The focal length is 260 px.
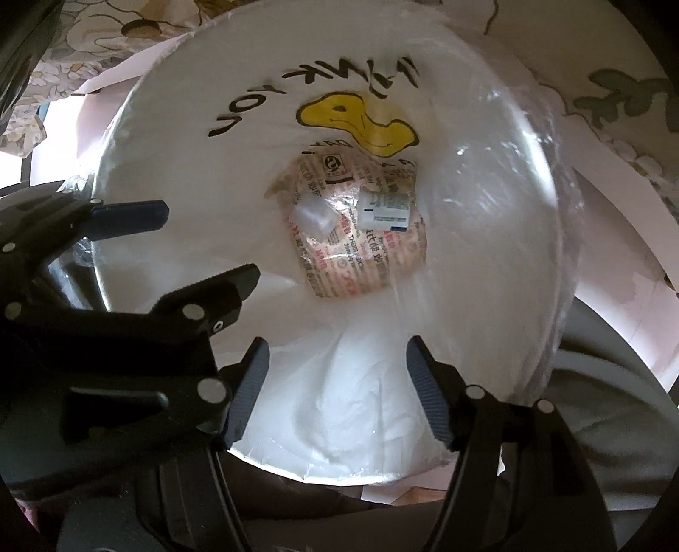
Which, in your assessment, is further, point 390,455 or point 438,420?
point 390,455

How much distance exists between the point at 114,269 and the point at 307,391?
0.173m

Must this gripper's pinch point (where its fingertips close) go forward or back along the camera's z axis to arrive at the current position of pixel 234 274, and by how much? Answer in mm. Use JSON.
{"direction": "back", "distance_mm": 30}

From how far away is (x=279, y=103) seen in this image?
0.141 meters

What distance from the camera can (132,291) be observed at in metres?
0.140

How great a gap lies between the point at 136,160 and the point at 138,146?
0.034 ft

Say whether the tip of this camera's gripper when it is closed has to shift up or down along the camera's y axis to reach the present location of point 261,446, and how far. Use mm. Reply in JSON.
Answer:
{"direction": "down", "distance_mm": 82}

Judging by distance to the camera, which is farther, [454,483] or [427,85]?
[427,85]

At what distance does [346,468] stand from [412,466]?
0.049 meters

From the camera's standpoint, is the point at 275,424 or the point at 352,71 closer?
the point at 352,71

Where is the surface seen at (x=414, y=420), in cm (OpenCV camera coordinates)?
(4.8, 8.8, 13.8)

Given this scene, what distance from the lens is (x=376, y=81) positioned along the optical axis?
0.317 feet

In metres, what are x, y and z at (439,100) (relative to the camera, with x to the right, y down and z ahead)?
(0.039, -0.068, 0.077)

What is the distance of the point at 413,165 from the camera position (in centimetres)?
18.3

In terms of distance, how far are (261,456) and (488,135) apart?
0.213 metres

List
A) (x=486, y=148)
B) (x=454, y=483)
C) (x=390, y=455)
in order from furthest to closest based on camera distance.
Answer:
(x=390, y=455), (x=486, y=148), (x=454, y=483)

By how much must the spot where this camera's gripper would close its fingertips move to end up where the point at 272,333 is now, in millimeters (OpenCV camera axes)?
(-61, 15, 103)

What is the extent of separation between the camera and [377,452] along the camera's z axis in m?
0.134

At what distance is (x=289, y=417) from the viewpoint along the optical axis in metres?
0.174

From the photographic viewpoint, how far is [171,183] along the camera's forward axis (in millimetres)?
153

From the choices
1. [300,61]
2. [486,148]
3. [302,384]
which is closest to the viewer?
[486,148]

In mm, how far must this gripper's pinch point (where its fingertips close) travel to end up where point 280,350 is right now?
112

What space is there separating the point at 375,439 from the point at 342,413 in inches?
1.54

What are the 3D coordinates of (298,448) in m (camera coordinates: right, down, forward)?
(-0.027, 0.119, 0.154)

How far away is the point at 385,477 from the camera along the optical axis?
0.370 feet

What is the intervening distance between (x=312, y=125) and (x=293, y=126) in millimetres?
15

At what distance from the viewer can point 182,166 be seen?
15.1cm
